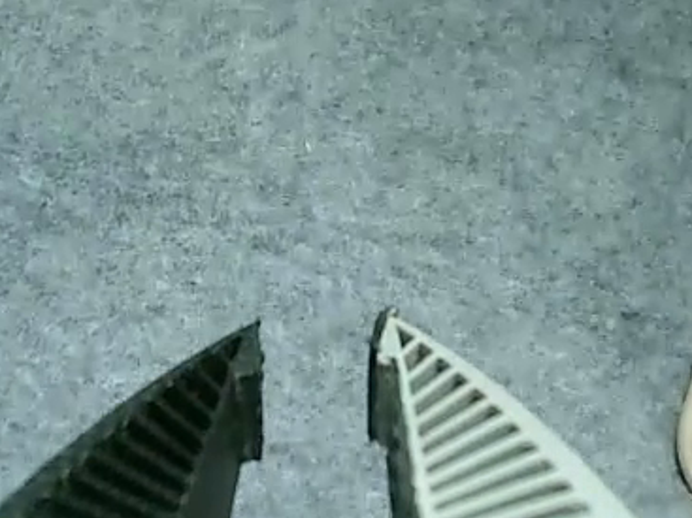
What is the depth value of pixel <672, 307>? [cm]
21.7 cm
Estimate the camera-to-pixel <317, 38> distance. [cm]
21.6 cm
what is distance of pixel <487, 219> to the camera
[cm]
21.5 cm
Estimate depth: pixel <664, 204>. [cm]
22.0 cm
